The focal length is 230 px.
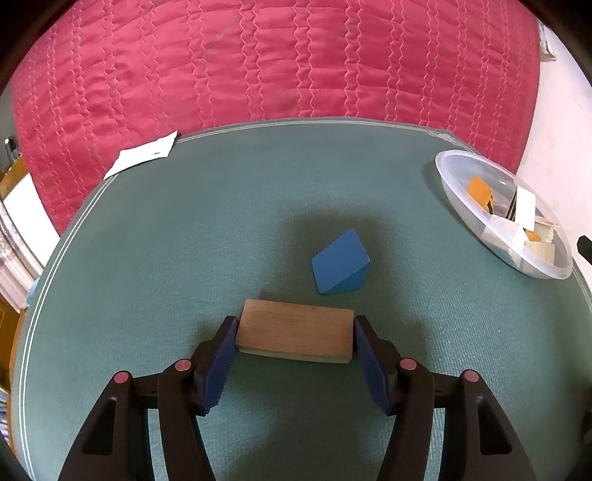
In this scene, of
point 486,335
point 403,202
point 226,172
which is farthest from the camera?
point 226,172

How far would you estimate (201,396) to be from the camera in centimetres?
6.2

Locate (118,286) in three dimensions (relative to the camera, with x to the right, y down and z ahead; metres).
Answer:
(-0.148, 0.023, 0.145)

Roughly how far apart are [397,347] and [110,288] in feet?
0.72

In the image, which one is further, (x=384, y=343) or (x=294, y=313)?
(x=294, y=313)

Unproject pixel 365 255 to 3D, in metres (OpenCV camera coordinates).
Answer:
(0.039, -0.002, 0.127)

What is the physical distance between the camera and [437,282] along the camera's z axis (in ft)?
0.47

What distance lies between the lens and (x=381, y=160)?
26.9 cm

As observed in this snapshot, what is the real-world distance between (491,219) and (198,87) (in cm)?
49.2

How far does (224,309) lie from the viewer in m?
0.14

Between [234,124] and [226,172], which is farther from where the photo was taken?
[234,124]

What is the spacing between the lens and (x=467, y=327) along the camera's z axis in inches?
4.68

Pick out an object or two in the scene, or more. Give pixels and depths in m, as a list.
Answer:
- wooden block (295, 335): 0.108 m
- blue wedge (340, 262): 0.137 m

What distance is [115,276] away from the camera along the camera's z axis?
0.15m

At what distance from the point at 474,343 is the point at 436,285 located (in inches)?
2.06

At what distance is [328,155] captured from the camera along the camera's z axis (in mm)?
273

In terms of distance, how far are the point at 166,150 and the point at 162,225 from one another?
224 mm

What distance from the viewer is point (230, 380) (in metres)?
0.11
